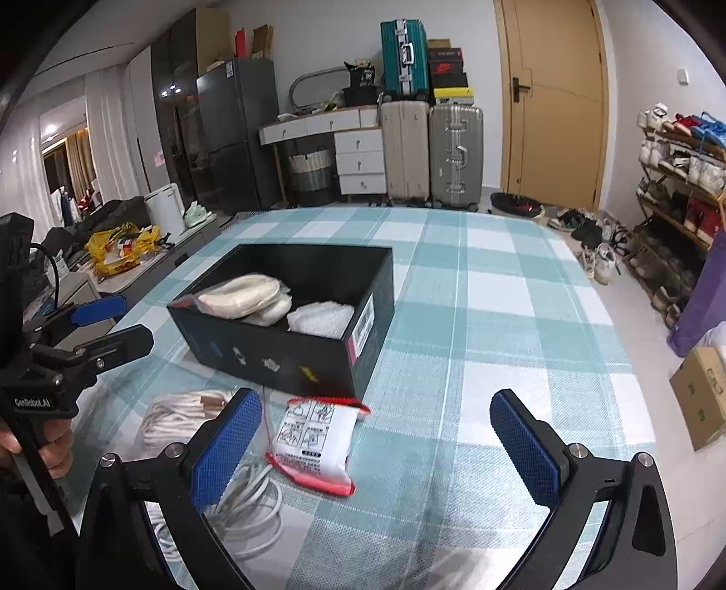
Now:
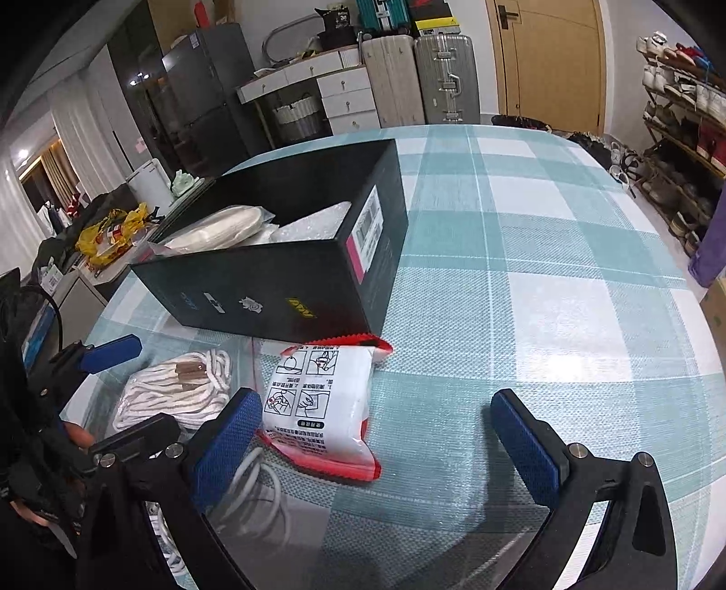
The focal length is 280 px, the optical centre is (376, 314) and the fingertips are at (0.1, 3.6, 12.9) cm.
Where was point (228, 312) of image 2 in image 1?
[248, 364]
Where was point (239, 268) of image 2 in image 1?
[266, 339]
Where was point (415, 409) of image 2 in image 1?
[381, 453]
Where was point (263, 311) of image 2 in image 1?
[279, 370]
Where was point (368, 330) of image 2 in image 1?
[354, 396]
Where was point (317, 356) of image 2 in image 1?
[319, 409]
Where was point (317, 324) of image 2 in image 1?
[318, 387]
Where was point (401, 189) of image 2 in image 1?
[392, 286]
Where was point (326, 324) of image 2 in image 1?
[324, 387]
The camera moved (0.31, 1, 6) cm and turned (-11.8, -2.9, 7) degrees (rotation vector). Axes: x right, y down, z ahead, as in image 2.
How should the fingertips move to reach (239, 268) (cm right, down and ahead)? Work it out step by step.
In image 1: (266, 339)
Lens distortion: too large to triangulate
Estimated depth ≈ 11.7 cm
Right of the camera ≈ -6.3 cm
Down from the camera ≈ -2.1 cm
Offset = (right, down, depth) − fingertips = (-6.3, -2.1, 11.7) − (0.1, 3.6, 12.9) = (-6.4, -5.7, -1.2) cm
Between the fingers? no
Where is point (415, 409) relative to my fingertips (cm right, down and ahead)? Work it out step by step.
In image 1: (381, 453)
Lens distortion: too large to triangulate
Estimated depth ≈ 12.6 cm
Right of the camera ≈ 1.8 cm
Down from the camera ≈ 4.5 cm
Offset = (right, down, depth) − fingertips = (1.8, 4.5, 12.6) − (0.1, 3.6, 12.9) = (1.7, 0.9, -0.3) cm
Between the fingers? yes
